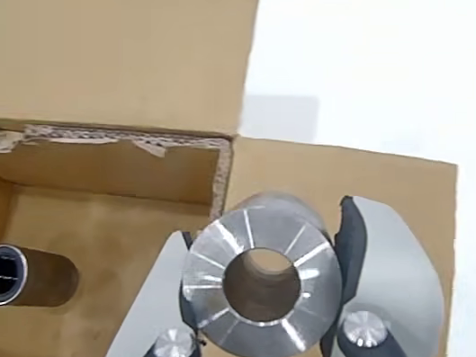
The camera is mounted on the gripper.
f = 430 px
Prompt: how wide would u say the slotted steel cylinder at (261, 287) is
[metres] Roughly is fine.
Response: 0.03 m

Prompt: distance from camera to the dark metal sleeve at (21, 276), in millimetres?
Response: 347 mm

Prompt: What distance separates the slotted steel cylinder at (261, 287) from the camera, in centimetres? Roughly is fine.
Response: 10 cm

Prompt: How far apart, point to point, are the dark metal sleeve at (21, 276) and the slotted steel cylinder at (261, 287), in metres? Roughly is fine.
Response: 0.32 m

